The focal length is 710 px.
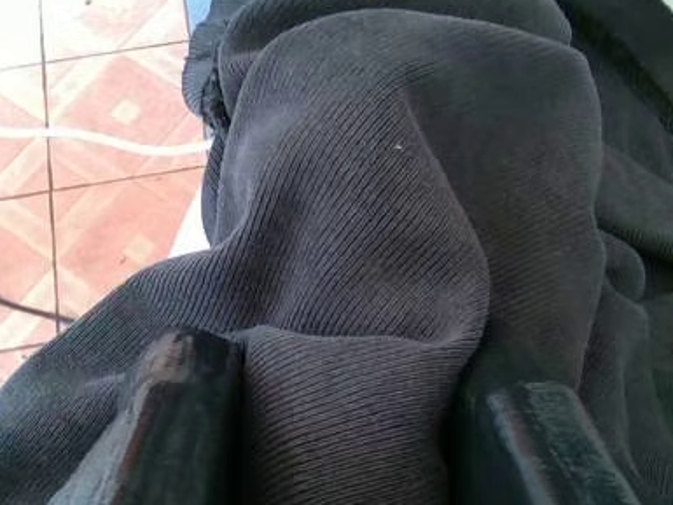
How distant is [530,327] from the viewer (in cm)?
10.0

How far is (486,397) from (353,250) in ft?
0.091

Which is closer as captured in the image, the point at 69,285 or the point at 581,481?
the point at 581,481

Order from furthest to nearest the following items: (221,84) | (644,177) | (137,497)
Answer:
(644,177), (221,84), (137,497)

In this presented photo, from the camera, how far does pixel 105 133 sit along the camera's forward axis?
2.892 feet

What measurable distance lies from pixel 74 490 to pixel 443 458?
40 mm

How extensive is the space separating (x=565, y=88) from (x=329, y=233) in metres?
0.051

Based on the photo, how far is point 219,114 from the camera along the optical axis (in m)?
0.135

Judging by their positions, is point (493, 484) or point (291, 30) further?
point (291, 30)

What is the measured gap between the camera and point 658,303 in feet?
0.499

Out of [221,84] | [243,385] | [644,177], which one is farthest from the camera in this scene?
[644,177]

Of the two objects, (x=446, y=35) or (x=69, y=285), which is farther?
(x=69, y=285)

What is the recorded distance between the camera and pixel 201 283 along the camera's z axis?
101mm

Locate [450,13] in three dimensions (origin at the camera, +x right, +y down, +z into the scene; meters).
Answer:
(0.019, -0.041, 0.128)

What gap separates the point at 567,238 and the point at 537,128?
1.8cm

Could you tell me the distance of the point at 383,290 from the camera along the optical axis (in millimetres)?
92

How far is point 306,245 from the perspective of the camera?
9.6cm

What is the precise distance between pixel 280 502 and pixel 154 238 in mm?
783

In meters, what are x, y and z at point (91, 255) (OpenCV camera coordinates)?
(-0.284, 0.004, 0.814)

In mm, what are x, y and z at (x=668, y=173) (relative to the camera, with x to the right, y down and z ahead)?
(78, -18, 178)

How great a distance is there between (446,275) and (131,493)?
5.0cm

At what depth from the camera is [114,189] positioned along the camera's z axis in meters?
0.851

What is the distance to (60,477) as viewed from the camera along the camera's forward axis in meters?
0.091
